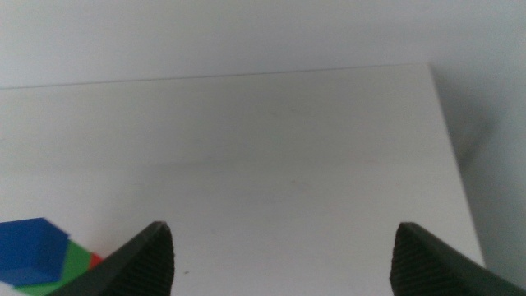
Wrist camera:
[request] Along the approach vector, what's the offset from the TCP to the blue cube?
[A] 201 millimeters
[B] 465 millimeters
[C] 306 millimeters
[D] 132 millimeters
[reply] [A] 201 millimeters
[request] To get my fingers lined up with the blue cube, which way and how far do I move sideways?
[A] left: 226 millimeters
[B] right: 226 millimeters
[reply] [A] left: 226 millimeters
